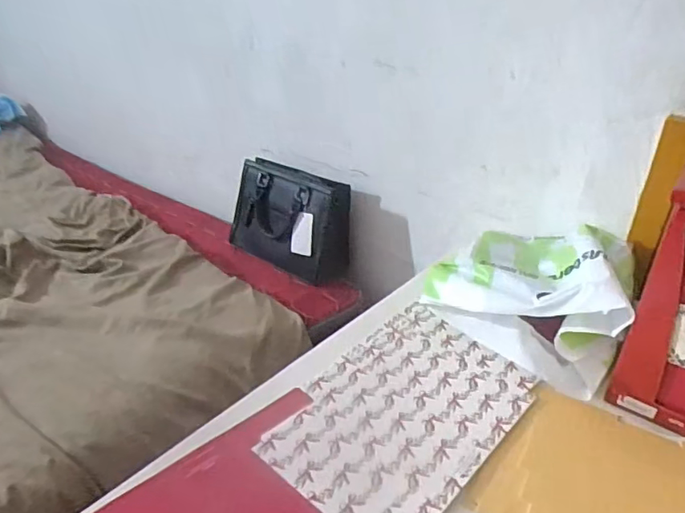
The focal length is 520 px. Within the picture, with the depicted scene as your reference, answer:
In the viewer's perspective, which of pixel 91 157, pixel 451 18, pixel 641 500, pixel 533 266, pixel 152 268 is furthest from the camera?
pixel 91 157

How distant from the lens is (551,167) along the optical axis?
2.662 ft

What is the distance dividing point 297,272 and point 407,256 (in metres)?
0.222

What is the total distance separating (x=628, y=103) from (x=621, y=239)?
18.3cm

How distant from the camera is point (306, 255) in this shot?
3.402ft

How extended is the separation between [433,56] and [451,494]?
680 mm

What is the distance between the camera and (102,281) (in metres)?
0.982

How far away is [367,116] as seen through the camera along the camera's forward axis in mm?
1007

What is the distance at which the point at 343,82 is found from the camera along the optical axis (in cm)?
100.6

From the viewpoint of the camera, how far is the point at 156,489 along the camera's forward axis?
470 mm

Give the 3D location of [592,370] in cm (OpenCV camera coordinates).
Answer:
(27.2, 12.5, 57.2)

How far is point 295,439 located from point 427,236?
0.565 meters

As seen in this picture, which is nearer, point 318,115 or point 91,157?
point 318,115

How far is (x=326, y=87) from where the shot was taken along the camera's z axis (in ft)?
3.381

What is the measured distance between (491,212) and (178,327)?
560 mm

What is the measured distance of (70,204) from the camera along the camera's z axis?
123.3 centimetres

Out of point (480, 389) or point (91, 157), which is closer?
point (480, 389)

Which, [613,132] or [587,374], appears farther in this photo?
[613,132]

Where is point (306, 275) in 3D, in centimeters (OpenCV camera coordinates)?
(-7.2, 3.7, 104.2)

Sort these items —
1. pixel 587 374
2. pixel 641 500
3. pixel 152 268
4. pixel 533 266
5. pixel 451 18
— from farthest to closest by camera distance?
pixel 152 268, pixel 451 18, pixel 533 266, pixel 587 374, pixel 641 500

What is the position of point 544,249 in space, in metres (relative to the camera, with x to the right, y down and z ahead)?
(0.293, -0.010, 0.763)

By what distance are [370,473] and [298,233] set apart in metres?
0.607

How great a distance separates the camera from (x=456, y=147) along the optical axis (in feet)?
2.979
